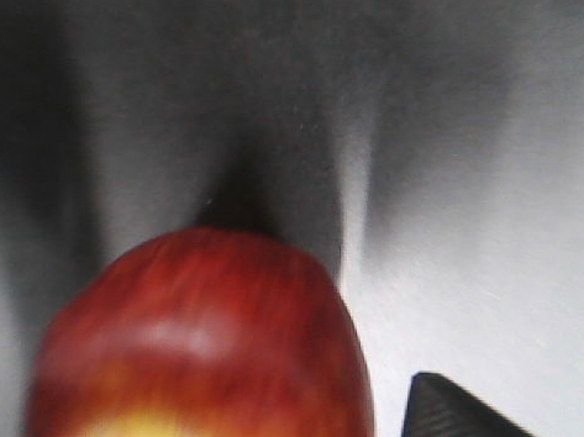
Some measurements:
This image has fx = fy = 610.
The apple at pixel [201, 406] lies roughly 2 cm from the fingertips.
